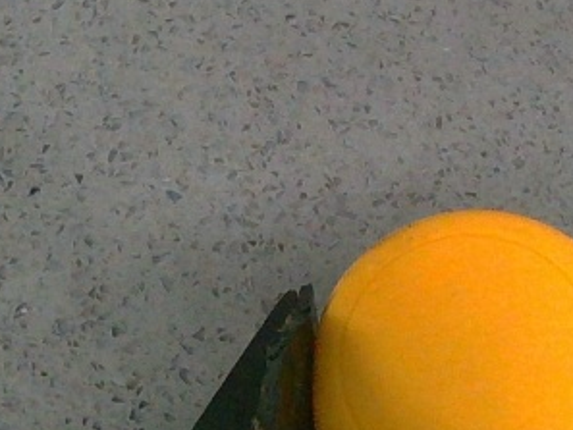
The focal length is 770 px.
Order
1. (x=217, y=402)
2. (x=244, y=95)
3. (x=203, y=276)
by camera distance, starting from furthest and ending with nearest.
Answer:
(x=244, y=95), (x=203, y=276), (x=217, y=402)

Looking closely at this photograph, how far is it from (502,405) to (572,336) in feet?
0.035

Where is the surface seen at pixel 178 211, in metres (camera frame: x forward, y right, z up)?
(0.185, -0.025, 0.001)

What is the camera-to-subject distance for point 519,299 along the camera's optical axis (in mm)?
83

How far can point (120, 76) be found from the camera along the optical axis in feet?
0.660

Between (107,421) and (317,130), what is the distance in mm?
84

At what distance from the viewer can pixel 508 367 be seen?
80 mm

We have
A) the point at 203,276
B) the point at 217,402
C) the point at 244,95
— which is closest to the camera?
the point at 217,402

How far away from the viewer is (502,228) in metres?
0.088

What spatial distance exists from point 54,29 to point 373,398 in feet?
0.517

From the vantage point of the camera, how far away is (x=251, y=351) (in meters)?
0.084

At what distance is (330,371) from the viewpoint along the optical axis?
0.086m

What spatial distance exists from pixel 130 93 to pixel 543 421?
14.7 centimetres

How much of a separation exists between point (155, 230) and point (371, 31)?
8.3 centimetres

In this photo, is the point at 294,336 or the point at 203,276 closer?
the point at 294,336

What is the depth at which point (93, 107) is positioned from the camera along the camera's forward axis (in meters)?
0.196

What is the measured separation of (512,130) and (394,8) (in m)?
0.051

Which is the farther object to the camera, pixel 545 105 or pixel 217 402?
pixel 545 105

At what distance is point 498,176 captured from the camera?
0.193 metres

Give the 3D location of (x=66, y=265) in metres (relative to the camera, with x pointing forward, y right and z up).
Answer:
(0.177, -0.048, -0.011)

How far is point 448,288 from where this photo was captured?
85 mm

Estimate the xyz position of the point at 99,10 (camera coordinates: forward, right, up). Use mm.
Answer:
(210, -50, 55)

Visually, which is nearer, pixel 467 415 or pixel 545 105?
pixel 467 415
